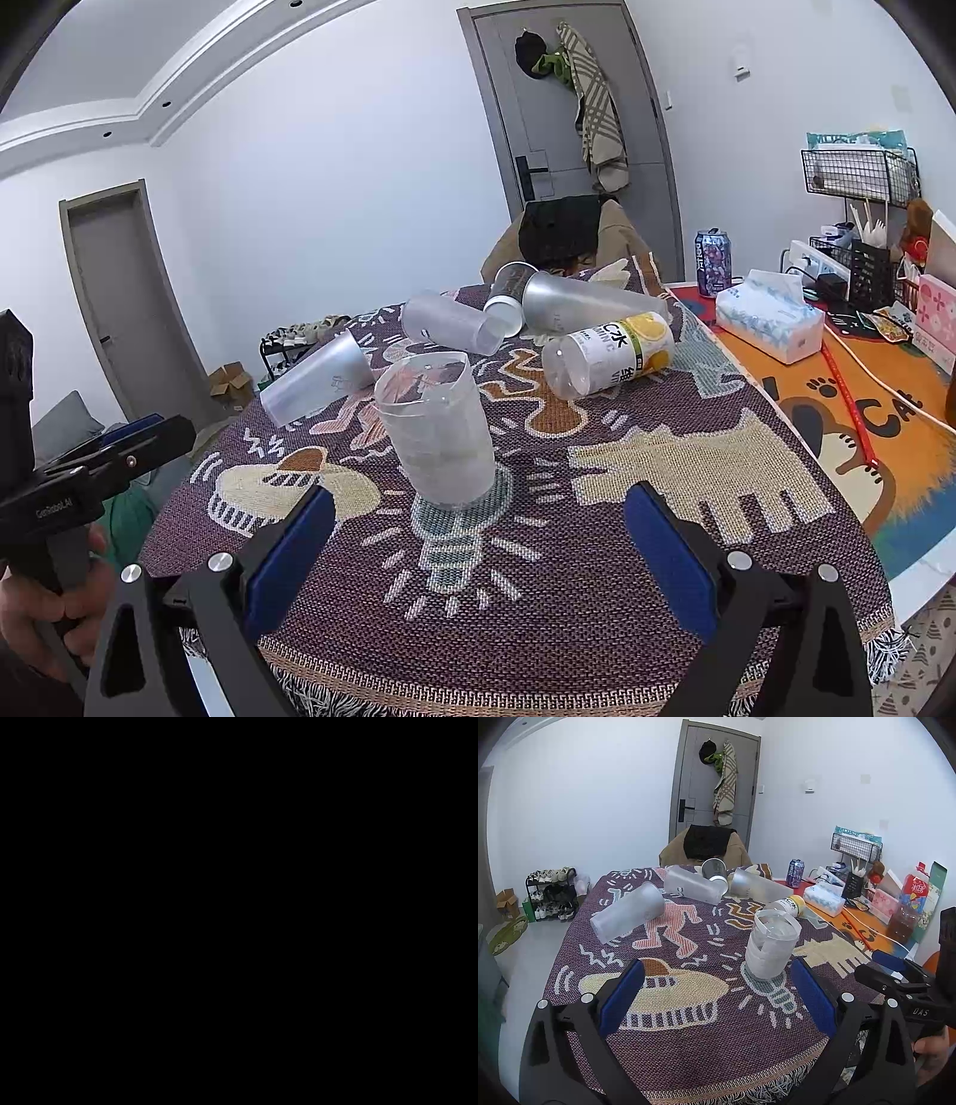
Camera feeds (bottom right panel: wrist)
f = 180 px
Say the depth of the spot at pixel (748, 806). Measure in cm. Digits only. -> 182.5
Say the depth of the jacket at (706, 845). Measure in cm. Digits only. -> 112.6
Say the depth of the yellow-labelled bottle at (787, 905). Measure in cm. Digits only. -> 41.5
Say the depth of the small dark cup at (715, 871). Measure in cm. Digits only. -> 57.5
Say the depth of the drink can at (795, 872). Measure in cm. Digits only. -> 69.9
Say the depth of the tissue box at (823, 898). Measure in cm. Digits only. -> 54.8
